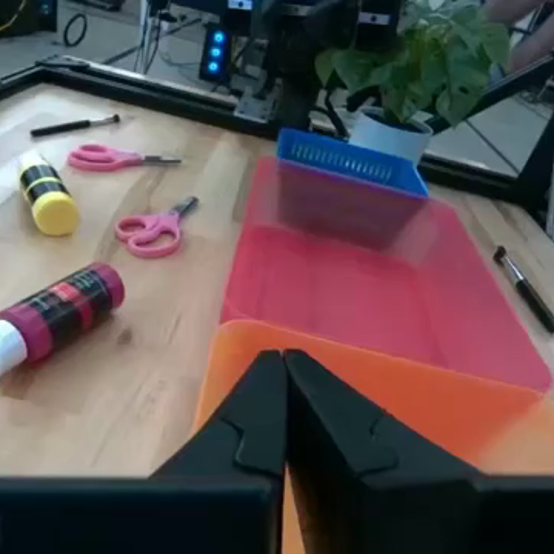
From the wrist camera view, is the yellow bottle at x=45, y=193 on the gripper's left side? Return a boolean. True
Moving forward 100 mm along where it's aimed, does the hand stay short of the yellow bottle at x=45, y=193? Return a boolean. True
